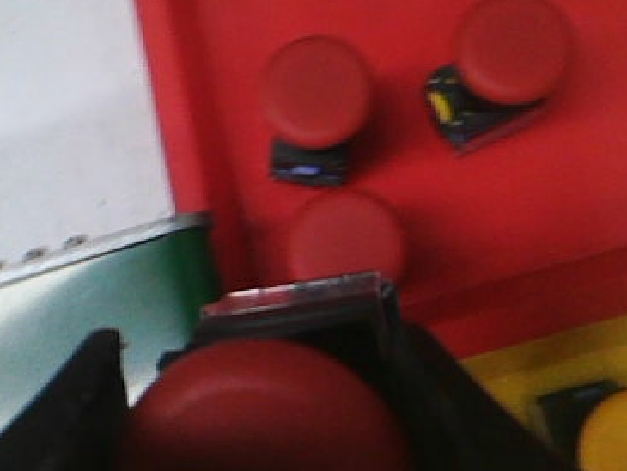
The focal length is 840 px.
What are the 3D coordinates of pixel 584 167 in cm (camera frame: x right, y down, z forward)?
(10.7, -2.7, 34.5)

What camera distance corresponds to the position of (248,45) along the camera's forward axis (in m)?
0.354

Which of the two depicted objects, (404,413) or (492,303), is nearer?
(404,413)

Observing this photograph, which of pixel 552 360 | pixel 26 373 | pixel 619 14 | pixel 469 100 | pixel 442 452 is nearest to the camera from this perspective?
pixel 442 452

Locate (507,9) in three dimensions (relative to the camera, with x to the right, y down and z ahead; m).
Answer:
(0.063, -0.074, 0.276)

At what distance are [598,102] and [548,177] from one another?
0.038 m

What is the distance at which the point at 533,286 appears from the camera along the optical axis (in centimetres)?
32.1

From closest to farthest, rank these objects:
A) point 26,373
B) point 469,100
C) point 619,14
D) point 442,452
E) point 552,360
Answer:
point 442,452 < point 26,373 < point 469,100 < point 552,360 < point 619,14

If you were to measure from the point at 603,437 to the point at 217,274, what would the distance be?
12.5cm

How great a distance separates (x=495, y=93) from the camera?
274 mm

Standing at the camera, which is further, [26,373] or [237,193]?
[237,193]

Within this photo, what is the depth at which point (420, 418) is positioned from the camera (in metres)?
0.100

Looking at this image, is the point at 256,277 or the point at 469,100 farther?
the point at 256,277

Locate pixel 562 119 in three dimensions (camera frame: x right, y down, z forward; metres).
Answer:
(0.100, -0.047, 0.348)

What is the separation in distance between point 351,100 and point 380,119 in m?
0.078

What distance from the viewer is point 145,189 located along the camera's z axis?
0.344 metres

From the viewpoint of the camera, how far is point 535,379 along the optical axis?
331 mm

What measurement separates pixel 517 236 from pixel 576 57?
0.260 ft

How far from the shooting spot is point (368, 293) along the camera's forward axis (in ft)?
0.514

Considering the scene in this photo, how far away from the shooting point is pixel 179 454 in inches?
3.65

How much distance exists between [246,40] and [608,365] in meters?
0.192

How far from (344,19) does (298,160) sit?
0.083 m

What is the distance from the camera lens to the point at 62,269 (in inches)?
10.57
